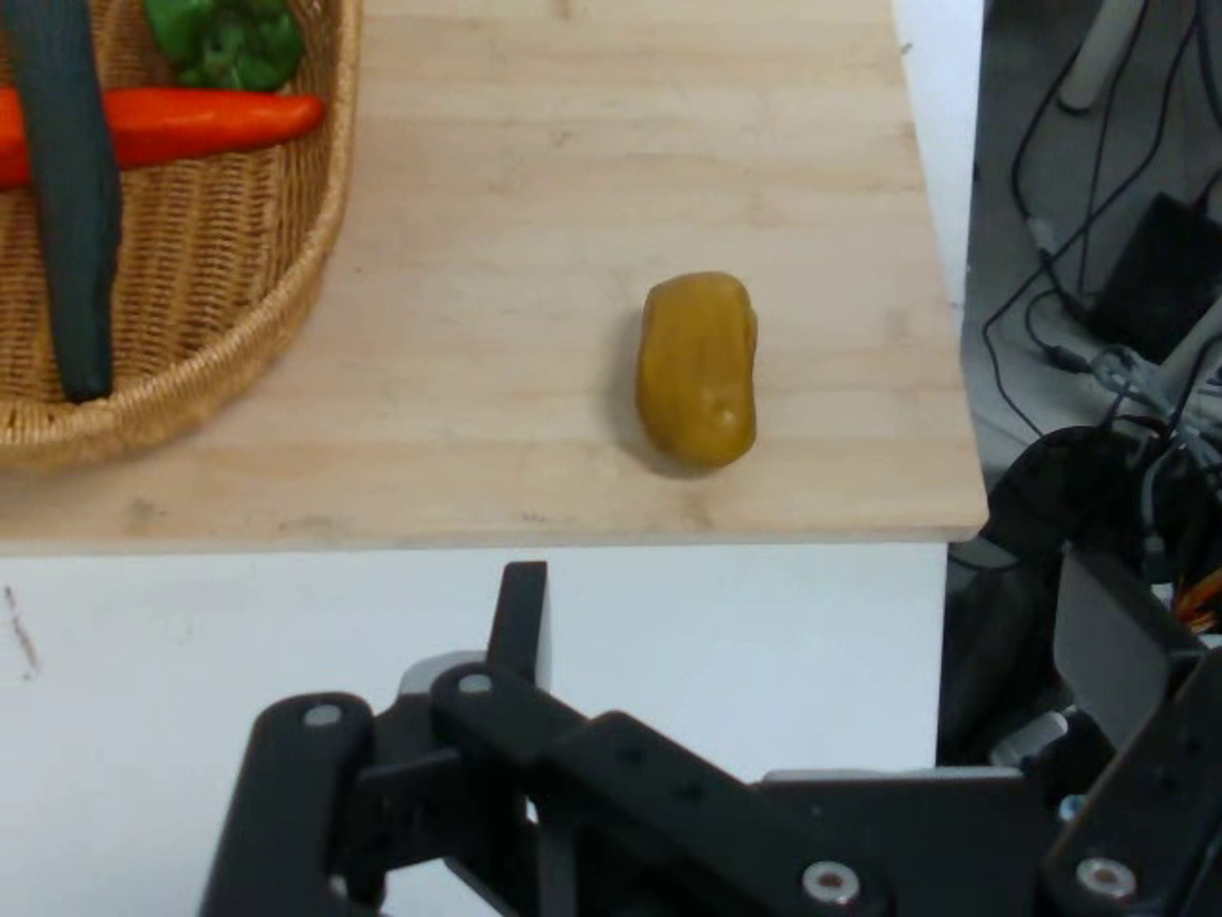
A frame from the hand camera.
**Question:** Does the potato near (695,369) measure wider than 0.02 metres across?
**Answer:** Yes

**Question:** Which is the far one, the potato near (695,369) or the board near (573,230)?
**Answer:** board

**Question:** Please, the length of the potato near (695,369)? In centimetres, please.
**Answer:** 9.0

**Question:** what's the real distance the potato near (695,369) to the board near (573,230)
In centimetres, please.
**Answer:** 13.0

